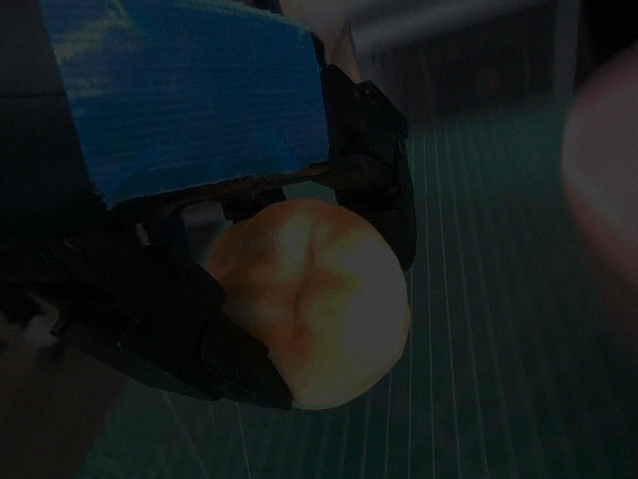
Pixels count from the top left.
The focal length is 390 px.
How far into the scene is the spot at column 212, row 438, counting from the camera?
192 millimetres
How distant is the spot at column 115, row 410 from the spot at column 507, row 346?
218 millimetres
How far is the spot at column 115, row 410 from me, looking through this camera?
228 millimetres
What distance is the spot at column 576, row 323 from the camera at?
175 millimetres
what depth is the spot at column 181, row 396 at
218 millimetres
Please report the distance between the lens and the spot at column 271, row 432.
184 millimetres
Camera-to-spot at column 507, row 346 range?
177 millimetres
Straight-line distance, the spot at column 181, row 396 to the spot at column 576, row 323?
204 millimetres
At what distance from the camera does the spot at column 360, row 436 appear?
169 millimetres
